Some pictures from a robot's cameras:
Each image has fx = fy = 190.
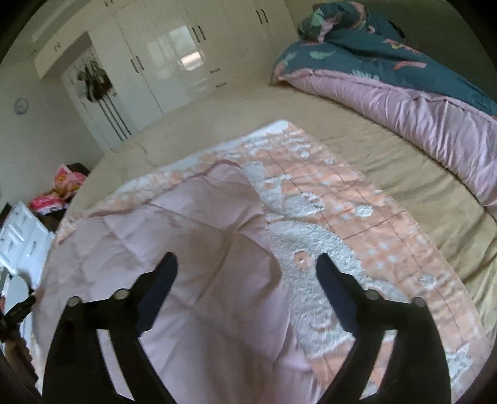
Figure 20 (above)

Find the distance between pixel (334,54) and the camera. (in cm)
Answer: ~49.6 cm.
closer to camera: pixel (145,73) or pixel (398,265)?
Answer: Pixel (398,265).
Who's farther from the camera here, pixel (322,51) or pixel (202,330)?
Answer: Pixel (322,51).
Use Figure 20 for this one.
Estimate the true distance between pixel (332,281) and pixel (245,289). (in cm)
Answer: ~10.6 cm.
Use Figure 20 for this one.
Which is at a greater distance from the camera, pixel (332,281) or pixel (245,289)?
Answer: Pixel (245,289).
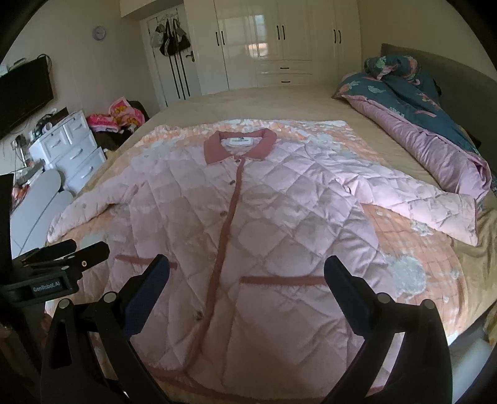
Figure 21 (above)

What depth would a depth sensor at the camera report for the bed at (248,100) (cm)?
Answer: ~115.9 cm.
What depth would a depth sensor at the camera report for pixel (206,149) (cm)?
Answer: ~56.5 cm.
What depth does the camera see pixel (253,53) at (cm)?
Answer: ~195.5 cm.
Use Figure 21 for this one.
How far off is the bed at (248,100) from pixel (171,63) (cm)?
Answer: ~244.7 cm.
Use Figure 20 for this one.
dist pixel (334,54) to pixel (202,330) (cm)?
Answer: ~85.4 cm.
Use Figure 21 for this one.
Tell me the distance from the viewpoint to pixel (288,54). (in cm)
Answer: ~193.8 cm.
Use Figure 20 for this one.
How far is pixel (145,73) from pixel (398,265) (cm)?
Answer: ~259.9 cm.
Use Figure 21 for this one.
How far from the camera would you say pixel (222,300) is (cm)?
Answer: ~24.0 cm.
